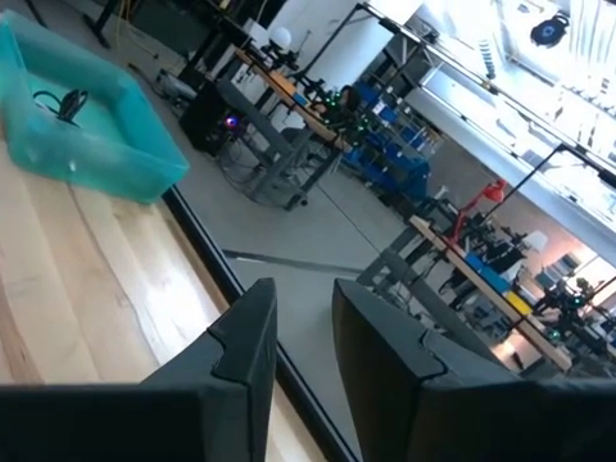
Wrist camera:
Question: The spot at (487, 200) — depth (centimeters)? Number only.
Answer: 318.0

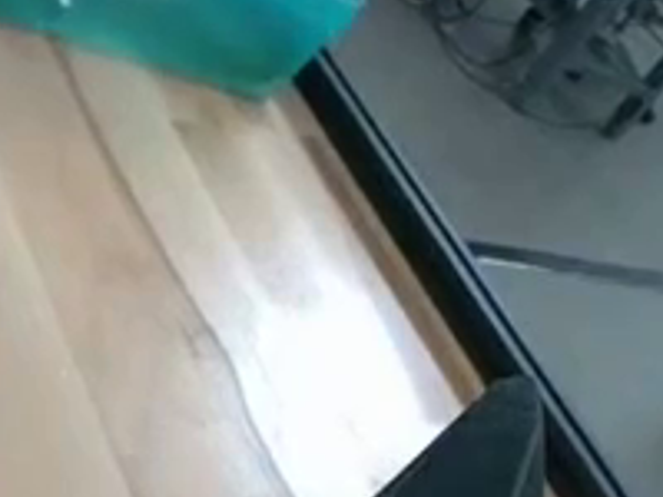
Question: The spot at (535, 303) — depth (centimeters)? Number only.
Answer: 246.1

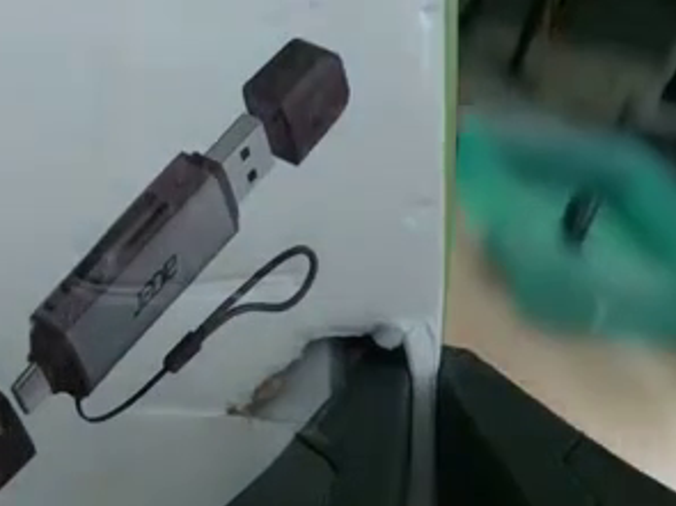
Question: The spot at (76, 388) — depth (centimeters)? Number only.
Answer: 10.5

